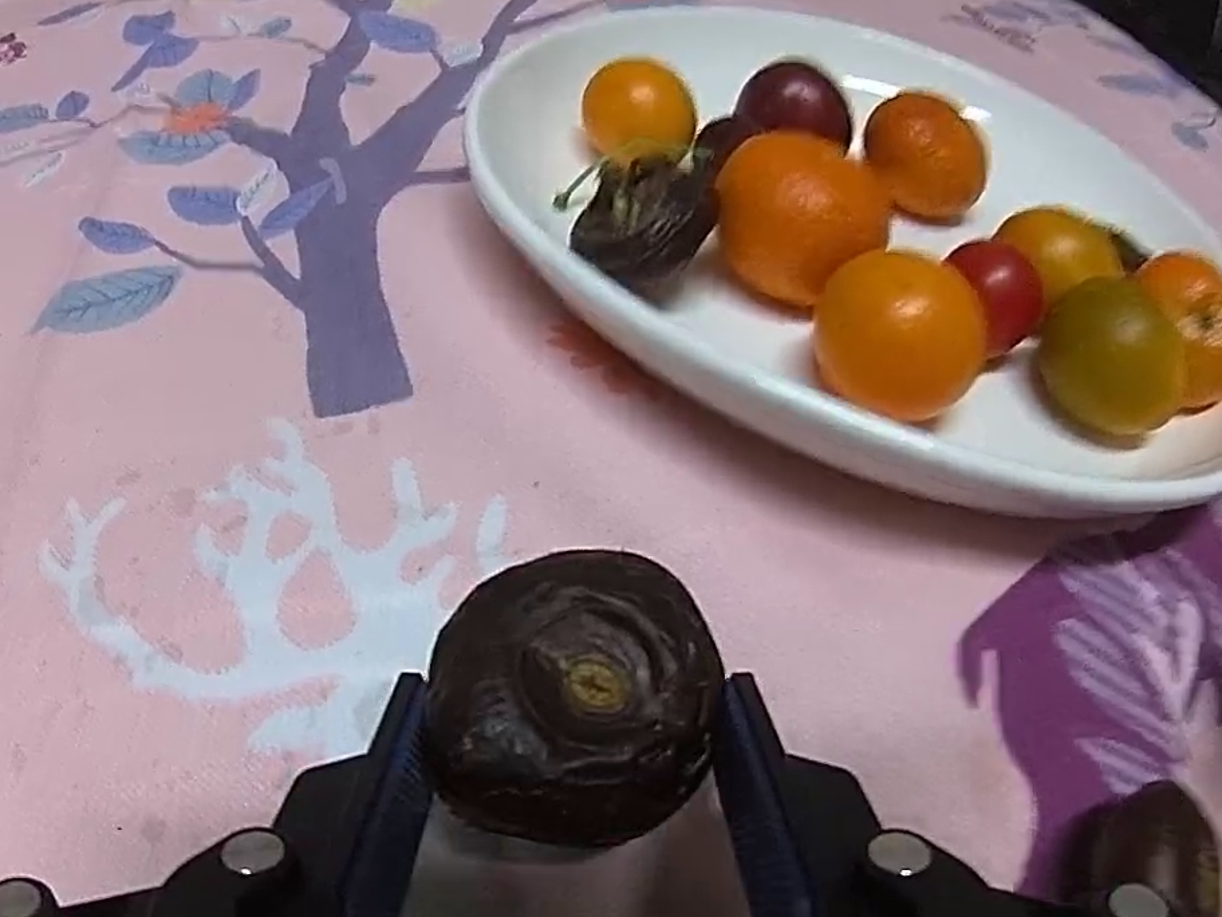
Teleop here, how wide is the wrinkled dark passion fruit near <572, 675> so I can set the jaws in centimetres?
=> 4.0
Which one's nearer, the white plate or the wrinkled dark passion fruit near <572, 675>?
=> wrinkled dark passion fruit
